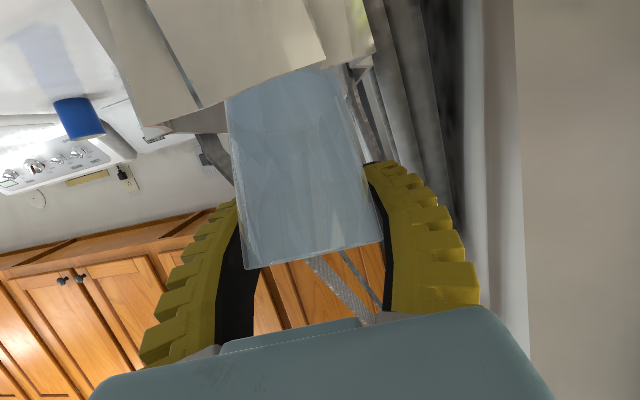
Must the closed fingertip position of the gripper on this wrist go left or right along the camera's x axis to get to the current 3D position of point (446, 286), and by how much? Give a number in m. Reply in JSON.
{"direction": "right", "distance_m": 0.034}

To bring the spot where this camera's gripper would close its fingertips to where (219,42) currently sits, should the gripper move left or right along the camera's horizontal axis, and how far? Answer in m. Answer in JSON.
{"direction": "left", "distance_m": 0.023}

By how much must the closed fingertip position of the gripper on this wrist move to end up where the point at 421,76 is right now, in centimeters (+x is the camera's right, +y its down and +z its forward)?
(7.0, -8.3, 3.2)

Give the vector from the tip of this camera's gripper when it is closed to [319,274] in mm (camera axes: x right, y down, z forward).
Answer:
(4, 44, 29)

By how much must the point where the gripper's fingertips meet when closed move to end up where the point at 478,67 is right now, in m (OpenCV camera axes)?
(0.095, -0.079, 0.012)

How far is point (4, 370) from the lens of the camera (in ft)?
4.353

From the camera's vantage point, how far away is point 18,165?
0.984 m

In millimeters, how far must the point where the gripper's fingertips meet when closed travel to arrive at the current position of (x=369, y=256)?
632

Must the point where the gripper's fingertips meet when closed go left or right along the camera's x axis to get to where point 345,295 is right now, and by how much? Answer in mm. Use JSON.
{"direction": "right", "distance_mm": 22}

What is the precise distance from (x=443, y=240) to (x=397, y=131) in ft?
0.446

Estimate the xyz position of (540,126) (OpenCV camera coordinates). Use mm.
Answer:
(100, -33, 120)

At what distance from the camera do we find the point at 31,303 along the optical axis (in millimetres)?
1091

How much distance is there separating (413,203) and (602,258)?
0.120 metres

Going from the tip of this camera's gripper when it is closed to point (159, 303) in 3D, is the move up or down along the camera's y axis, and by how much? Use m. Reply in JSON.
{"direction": "down", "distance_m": 0.029}

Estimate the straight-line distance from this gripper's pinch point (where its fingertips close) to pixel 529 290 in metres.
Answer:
0.129

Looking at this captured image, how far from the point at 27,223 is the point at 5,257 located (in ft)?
0.894

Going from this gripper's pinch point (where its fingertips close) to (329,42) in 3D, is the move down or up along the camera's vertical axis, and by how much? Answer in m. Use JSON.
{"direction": "up", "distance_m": 0.050}

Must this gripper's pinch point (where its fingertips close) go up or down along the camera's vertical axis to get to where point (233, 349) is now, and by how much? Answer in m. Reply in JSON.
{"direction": "down", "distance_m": 0.029}

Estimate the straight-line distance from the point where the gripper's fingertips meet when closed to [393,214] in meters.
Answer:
0.056

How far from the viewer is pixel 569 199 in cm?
12.8
